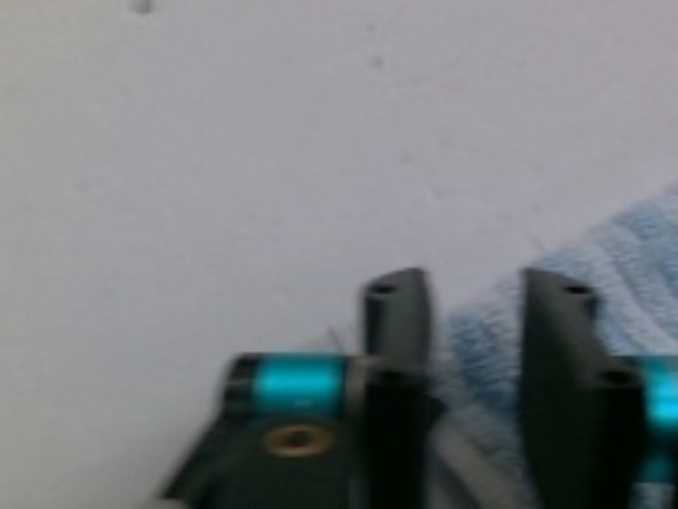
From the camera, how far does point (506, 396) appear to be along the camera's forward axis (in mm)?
94

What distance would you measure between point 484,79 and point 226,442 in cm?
11.3

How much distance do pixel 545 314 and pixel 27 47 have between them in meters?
0.139

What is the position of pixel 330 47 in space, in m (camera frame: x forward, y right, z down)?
(0.168, -0.001, -0.048)

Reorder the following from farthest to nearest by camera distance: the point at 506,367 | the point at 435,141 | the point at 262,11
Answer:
the point at 262,11 → the point at 435,141 → the point at 506,367

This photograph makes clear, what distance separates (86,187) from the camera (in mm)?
145

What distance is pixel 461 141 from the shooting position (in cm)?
14.9

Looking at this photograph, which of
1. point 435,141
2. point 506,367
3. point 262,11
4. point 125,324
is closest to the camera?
point 506,367

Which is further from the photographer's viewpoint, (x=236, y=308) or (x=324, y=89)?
(x=324, y=89)

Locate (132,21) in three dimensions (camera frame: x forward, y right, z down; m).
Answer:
(0.175, -0.048, -0.055)

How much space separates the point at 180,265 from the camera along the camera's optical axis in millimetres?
133

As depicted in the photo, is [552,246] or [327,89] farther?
[327,89]

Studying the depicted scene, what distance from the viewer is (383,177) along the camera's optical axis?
14.4cm

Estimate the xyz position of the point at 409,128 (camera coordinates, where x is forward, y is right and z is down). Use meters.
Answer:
(0.152, 0.015, -0.027)

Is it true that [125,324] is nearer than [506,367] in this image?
No

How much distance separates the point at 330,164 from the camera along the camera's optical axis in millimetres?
147

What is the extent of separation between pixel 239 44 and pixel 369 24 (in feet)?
0.102

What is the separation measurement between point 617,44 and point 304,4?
0.076 meters

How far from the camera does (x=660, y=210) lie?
114mm

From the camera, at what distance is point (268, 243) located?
13.5 centimetres

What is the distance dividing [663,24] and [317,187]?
9.8cm

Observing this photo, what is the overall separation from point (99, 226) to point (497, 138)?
0.082m

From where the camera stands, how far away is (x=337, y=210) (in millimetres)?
139
